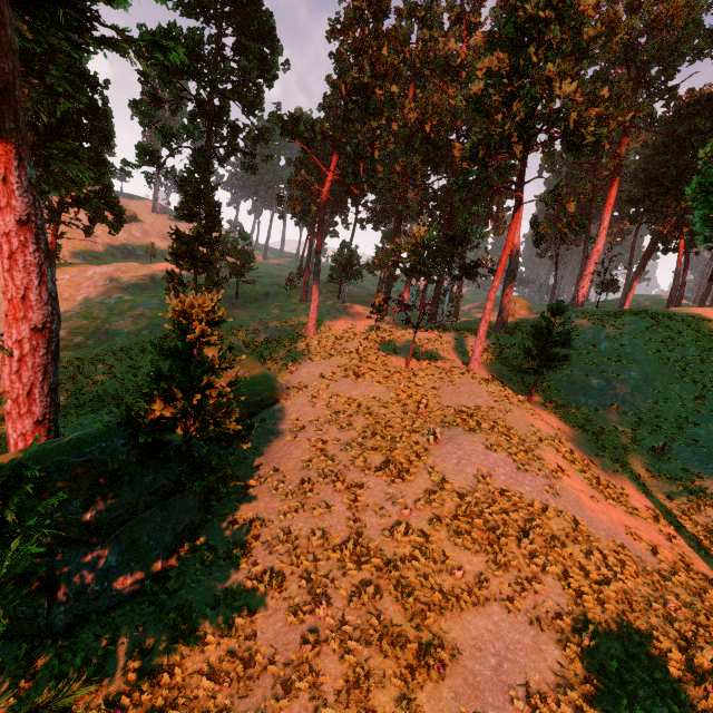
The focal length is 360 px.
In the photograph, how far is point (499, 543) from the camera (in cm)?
1120

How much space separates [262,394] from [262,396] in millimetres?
66

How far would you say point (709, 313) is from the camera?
97.6 ft

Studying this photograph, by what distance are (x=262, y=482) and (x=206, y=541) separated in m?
2.82

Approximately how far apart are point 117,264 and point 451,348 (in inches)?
1827

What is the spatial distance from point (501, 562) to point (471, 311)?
60248 mm

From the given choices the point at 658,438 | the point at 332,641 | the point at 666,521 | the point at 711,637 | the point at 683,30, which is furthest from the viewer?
the point at 683,30

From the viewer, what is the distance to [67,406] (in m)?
24.9

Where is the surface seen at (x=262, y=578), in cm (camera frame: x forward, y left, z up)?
(1089, 288, -679)

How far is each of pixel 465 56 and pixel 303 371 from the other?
3942 cm

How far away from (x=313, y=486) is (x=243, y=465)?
15.3 ft

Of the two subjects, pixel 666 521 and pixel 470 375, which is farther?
pixel 470 375

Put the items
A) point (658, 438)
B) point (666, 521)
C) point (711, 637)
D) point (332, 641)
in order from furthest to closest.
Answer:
point (658, 438), point (666, 521), point (711, 637), point (332, 641)

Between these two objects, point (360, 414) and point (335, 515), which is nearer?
point (335, 515)

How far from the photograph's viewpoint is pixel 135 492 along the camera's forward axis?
12156 millimetres

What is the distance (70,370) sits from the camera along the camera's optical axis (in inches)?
1163

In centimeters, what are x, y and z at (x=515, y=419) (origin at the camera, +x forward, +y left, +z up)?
(1736, -773, -307)

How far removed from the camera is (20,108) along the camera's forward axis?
10680mm

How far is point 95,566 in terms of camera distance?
36.6 ft

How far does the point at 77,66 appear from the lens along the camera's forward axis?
26.9 meters

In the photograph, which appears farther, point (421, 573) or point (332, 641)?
point (421, 573)

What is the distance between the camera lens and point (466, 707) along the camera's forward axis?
8.15 meters

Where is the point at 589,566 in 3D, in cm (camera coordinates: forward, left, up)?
(1116, -730, -657)
